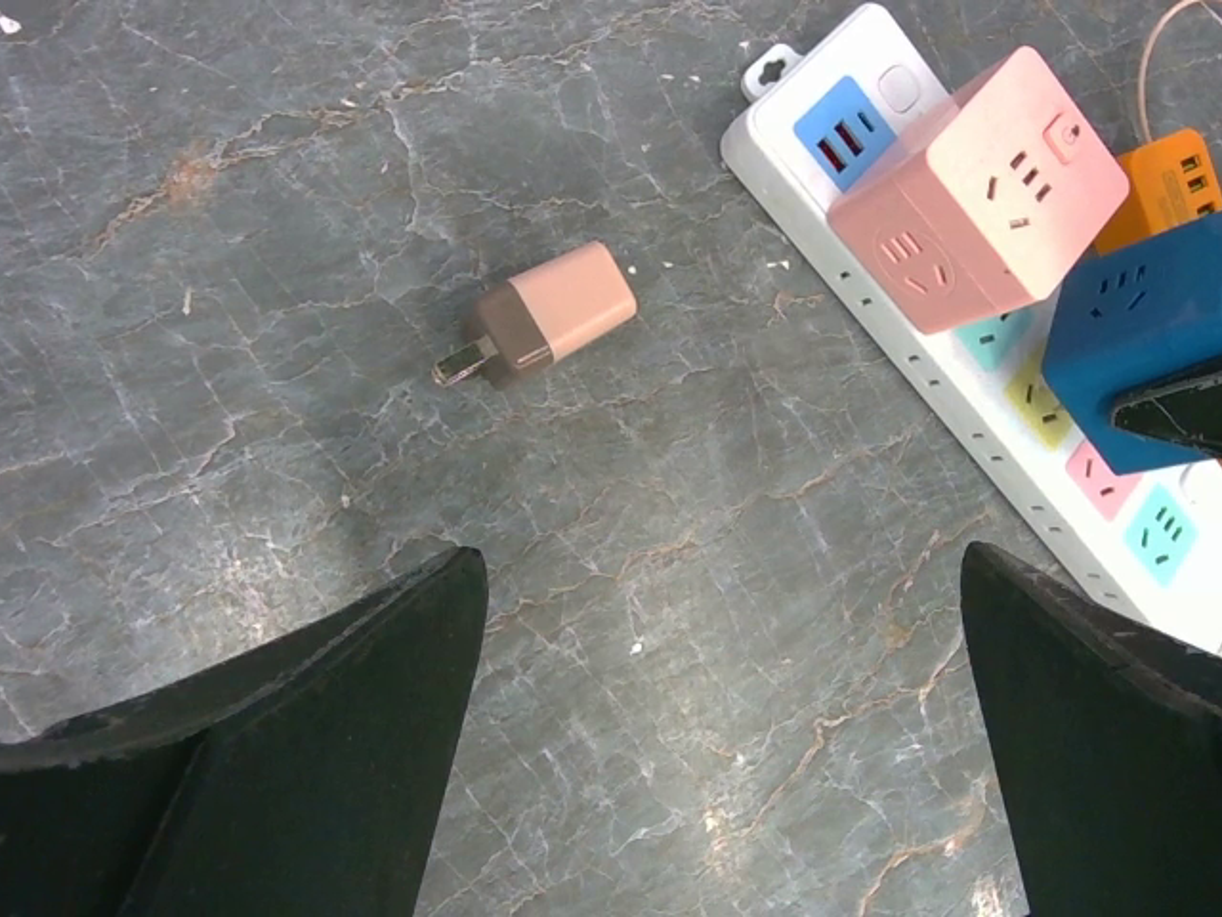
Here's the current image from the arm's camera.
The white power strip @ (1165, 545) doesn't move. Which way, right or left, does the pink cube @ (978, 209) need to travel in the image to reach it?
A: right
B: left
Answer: A
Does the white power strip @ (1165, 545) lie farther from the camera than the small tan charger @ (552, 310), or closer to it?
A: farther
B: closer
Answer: A
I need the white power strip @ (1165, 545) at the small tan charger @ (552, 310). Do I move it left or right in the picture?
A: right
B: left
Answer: B
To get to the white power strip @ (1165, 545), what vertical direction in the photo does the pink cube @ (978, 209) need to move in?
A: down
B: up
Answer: A
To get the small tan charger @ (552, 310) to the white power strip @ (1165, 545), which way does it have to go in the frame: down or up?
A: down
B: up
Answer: A
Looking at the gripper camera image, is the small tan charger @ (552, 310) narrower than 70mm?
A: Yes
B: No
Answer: A
